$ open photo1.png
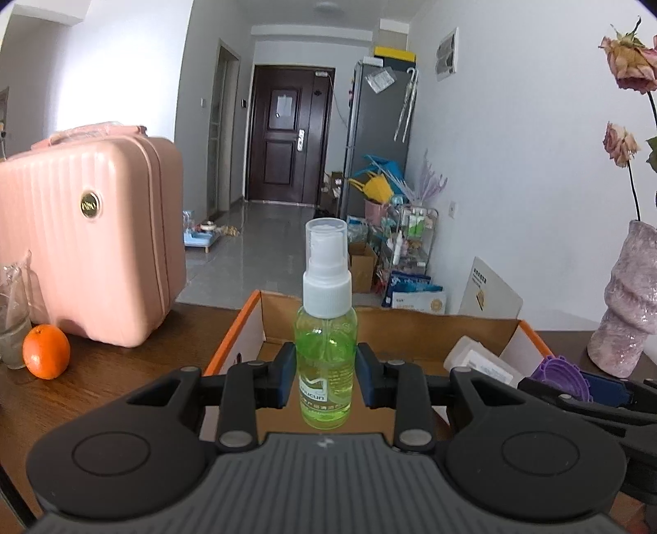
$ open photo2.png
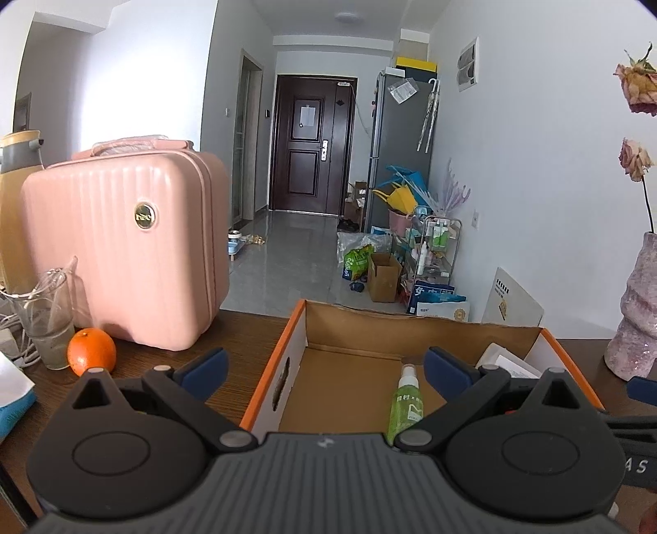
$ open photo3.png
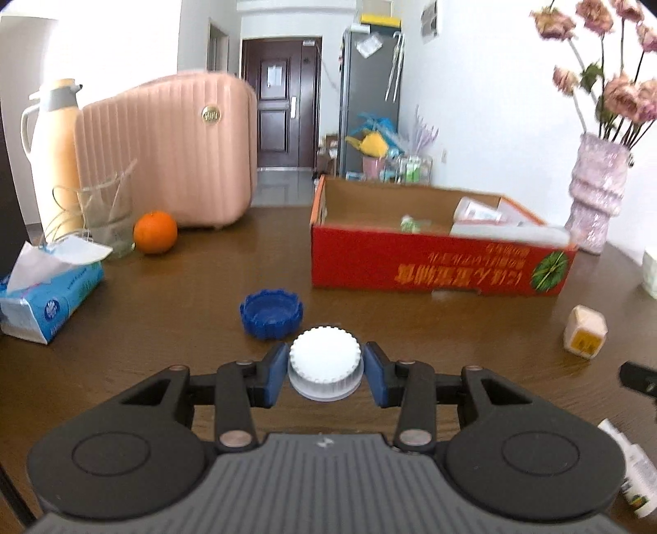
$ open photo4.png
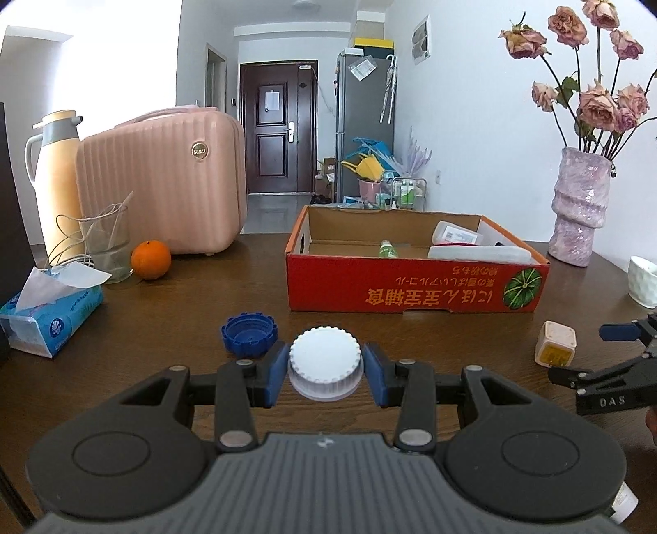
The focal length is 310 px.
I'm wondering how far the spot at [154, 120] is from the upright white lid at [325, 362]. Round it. approximately 0.4m
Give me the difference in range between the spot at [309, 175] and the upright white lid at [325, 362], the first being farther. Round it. approximately 4.4m
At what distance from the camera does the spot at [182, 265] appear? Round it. approximately 0.4m
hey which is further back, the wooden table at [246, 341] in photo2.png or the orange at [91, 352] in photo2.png the wooden table
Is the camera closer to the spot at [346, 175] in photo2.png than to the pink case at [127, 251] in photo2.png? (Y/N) N
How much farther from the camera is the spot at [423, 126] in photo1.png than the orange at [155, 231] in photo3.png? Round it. 1.8m
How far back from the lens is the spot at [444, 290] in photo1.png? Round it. approximately 1.6m
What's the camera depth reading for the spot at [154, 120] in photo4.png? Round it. approximately 0.4m
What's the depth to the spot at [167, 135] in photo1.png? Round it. approximately 2.0m
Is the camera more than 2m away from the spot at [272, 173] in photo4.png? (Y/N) Y
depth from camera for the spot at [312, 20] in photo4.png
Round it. approximately 3.1m
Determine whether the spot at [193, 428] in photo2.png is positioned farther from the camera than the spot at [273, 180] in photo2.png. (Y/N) N
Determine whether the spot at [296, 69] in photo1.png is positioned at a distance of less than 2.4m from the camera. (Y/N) N
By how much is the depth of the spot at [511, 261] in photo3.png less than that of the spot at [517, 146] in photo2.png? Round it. 0.8m
